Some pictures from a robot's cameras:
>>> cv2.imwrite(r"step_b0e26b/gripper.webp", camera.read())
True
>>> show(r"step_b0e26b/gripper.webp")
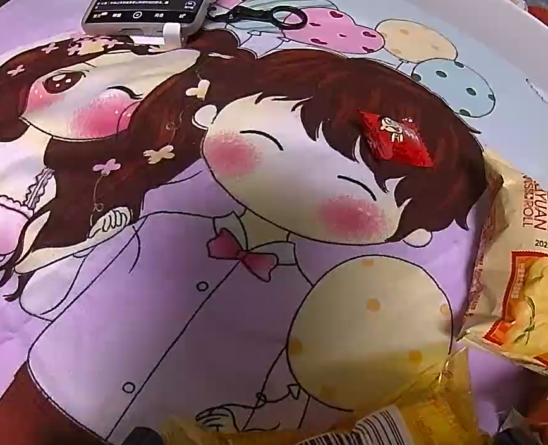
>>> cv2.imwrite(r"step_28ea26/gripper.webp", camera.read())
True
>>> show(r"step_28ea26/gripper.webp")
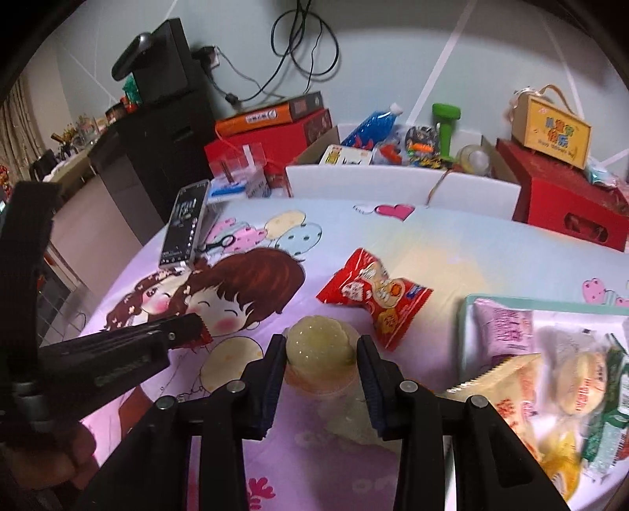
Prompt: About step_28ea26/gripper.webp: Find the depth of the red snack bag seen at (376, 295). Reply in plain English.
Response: The camera is 18.6 cm from the red snack bag seen at (376, 295).

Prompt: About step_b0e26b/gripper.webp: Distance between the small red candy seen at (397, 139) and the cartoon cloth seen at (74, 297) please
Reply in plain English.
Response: Straight line: 14.6 cm.

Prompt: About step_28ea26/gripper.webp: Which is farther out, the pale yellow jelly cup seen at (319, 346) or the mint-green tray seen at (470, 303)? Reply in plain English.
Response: The mint-green tray is further away.

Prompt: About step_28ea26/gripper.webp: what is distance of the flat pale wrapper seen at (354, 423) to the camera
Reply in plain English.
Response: Somewhere near 15.5 cm.

